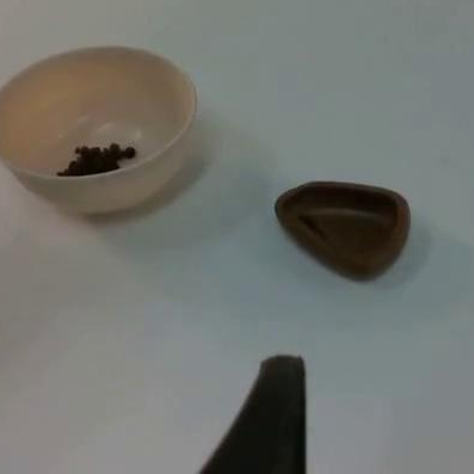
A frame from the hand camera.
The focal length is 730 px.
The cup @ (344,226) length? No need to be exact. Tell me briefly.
Around 4 inches, longest side.
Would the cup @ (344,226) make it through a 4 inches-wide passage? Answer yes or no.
Yes.
